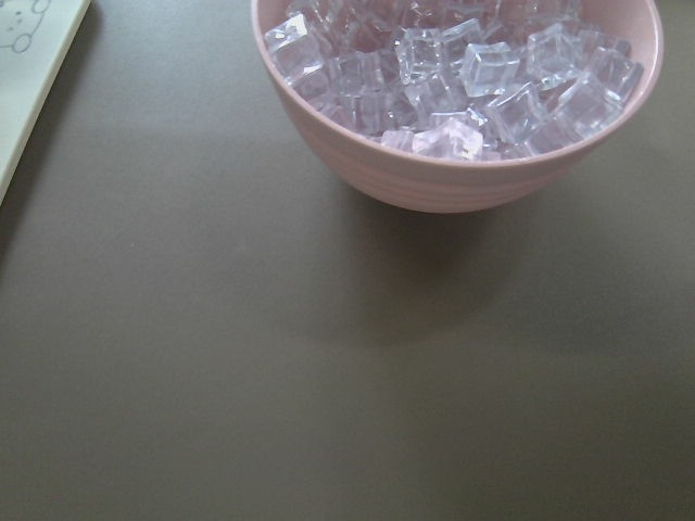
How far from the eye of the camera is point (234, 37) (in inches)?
14.25

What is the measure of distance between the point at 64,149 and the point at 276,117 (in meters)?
0.14

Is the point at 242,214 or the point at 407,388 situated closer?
the point at 407,388

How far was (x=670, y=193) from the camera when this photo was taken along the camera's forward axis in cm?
31.2

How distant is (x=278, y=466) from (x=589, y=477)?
155 mm

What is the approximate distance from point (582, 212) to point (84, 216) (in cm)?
30.1

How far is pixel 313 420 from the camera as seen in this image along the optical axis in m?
0.26

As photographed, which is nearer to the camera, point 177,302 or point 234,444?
point 234,444

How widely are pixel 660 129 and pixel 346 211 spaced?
0.21m

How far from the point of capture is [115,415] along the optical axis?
0.26m

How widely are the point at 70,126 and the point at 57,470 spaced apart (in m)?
0.21

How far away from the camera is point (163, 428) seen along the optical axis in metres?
0.25

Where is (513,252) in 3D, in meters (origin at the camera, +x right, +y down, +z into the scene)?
(0.097, -0.007, 0.296)

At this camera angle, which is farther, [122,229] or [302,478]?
[122,229]

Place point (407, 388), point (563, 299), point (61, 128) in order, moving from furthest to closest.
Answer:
point (61, 128)
point (563, 299)
point (407, 388)

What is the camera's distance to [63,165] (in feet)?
1.04

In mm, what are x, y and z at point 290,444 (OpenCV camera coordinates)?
(-29, 90, 251)

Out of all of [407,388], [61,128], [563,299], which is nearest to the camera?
[407,388]

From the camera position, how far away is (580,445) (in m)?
0.26

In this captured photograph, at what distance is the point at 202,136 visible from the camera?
327 mm

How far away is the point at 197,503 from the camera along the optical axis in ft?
0.79

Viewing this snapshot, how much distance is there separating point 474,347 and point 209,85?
0.801ft

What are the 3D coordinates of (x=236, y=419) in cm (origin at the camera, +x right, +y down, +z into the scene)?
(-5.7, 7.9, 25.6)
